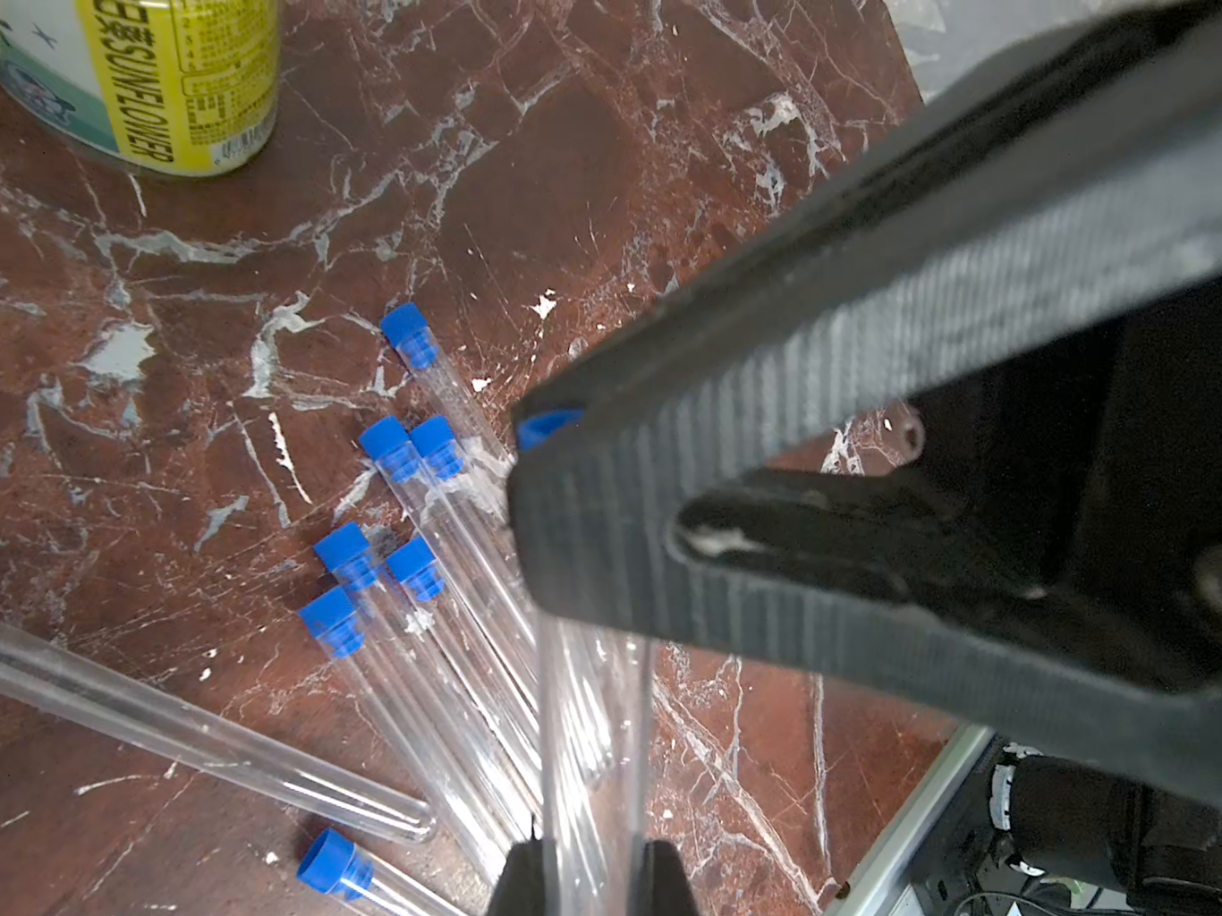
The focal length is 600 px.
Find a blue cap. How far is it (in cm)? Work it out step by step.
Pixel: (333, 866)
Edge pixels: (310, 850), (368, 886)
Size in pixels = √((368 - 310)² + (886 - 850)²) = 68 px
Real size ≈ 2.2 cm
Depth = focal length · real size / size in pixels = 600 · 2.2 / 68 = 19.4 cm
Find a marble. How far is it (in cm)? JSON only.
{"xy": [71, 370], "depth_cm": 18.5}
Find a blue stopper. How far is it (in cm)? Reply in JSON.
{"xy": [411, 564], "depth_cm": 21.5}
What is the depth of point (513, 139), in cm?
27.7
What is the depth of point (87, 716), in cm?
16.9
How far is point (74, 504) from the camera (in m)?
0.180
